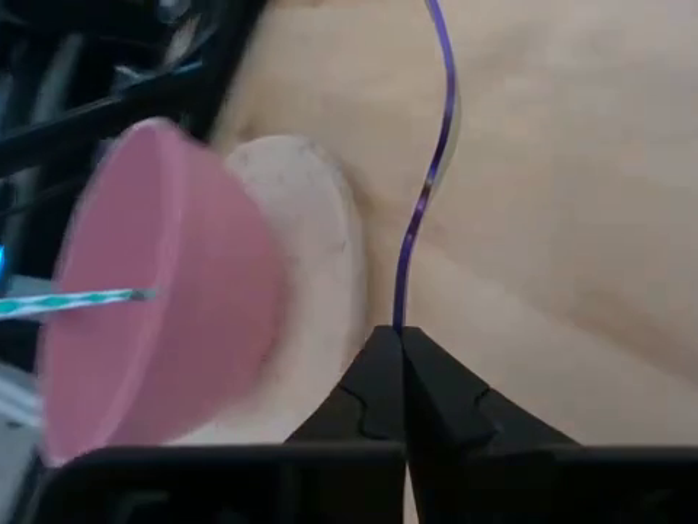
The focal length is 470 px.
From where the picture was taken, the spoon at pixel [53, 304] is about 0.242 meters away.
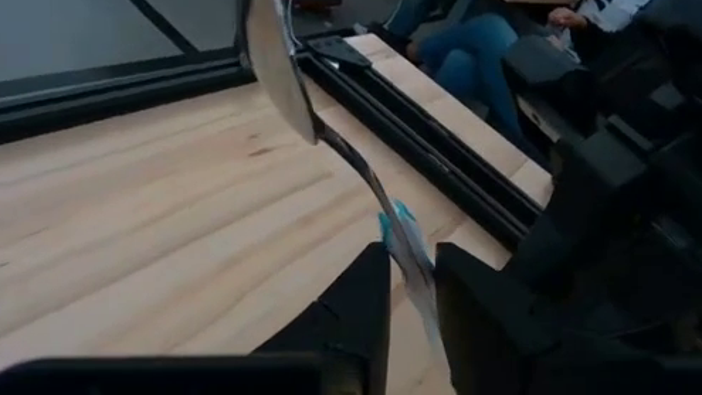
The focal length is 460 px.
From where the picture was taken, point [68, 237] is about 0.292 meters away.
